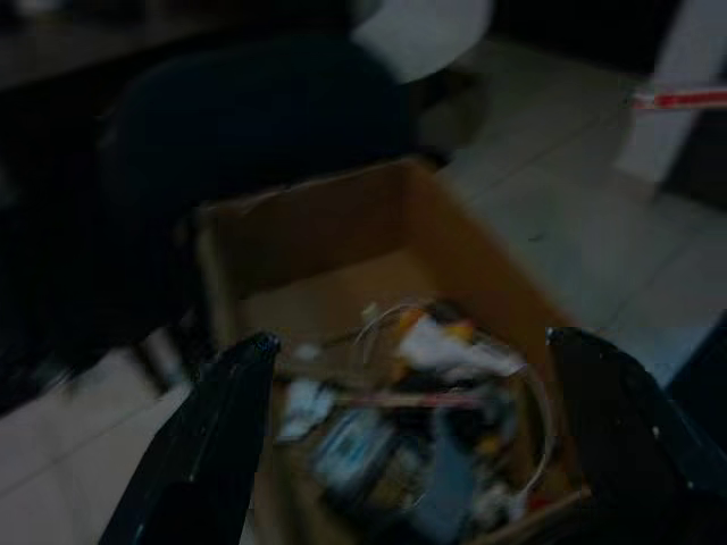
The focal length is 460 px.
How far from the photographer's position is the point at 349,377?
56.7cm

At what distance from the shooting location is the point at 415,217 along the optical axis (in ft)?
2.310

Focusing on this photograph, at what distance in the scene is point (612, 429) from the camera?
0.082m

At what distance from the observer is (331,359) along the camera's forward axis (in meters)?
0.614

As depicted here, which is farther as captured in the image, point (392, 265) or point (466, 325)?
point (392, 265)

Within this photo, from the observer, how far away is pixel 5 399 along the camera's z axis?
3.479ft

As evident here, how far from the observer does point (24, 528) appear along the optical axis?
0.861m

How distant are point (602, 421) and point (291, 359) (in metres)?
0.528

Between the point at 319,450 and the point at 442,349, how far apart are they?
0.584ft

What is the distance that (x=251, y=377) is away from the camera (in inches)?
3.59

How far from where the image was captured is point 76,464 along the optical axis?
94.2cm

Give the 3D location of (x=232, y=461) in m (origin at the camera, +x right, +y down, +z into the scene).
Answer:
(-0.024, 0.033, 0.079)

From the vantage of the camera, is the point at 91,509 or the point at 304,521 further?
the point at 91,509

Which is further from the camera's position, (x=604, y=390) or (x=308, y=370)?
(x=308, y=370)

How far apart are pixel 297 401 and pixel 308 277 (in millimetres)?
222

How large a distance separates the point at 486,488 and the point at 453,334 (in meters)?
0.176

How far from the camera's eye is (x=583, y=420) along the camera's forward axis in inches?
3.70

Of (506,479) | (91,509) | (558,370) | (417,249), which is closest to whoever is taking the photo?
(558,370)

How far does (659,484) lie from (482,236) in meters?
0.491

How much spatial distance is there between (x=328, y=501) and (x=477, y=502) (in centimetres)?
15.0

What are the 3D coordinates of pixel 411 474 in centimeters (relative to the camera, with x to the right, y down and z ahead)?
(4.2, 20.2, 45.9)

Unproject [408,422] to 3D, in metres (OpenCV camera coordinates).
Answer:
(0.042, 0.168, 0.510)

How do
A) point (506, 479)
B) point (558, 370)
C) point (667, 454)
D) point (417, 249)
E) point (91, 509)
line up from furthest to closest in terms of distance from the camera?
point (91, 509)
point (417, 249)
point (506, 479)
point (558, 370)
point (667, 454)
